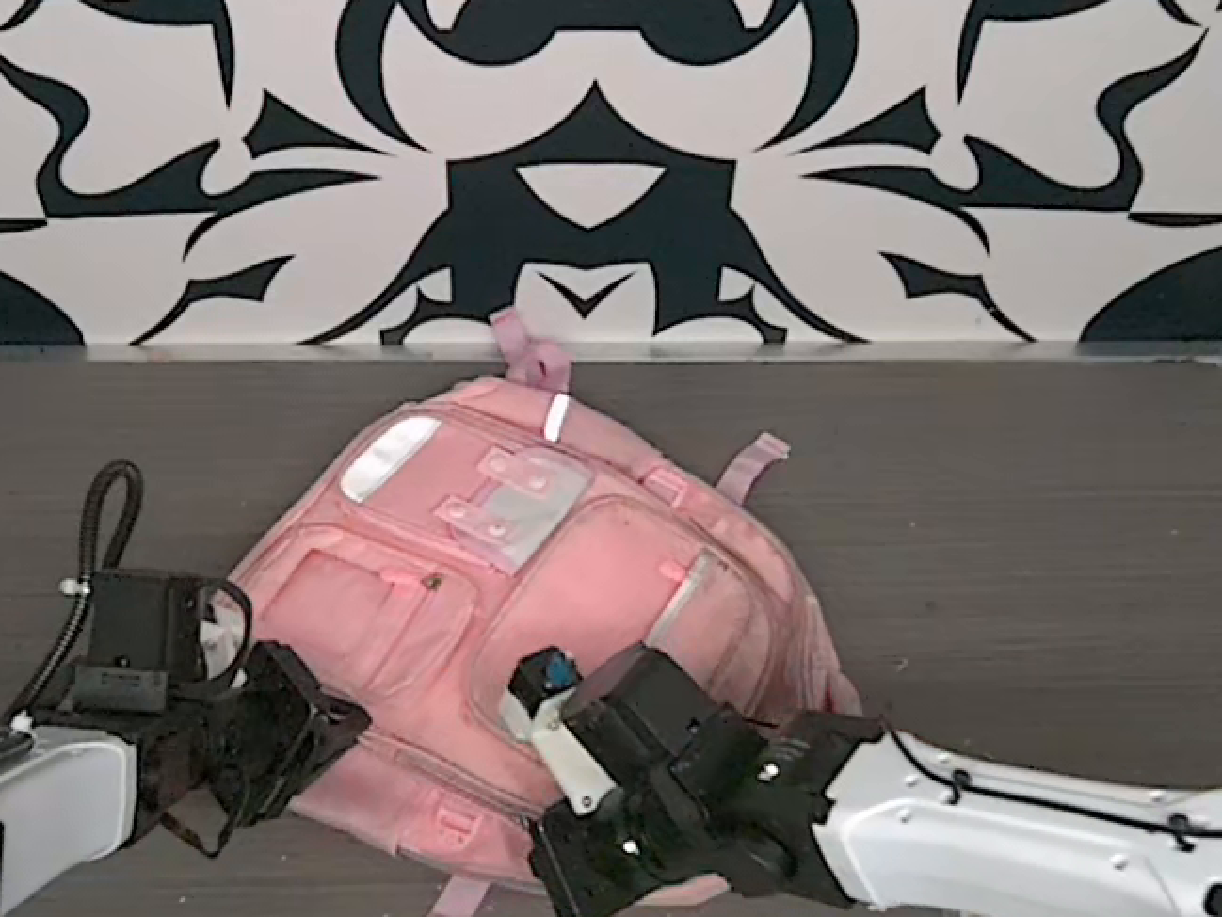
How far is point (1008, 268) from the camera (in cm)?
123.4
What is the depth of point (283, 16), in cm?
104.2
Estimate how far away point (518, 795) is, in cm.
88.9
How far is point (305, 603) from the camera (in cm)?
99.0
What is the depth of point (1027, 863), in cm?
55.1
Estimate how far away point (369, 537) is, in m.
1.016
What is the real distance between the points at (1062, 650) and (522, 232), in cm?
53.7
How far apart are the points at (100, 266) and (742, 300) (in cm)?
55.5
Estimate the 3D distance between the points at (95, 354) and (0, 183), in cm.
18.7
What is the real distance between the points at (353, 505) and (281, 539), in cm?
5.7
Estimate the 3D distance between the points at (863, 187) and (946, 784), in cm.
68.9
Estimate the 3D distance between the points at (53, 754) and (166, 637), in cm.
14.9
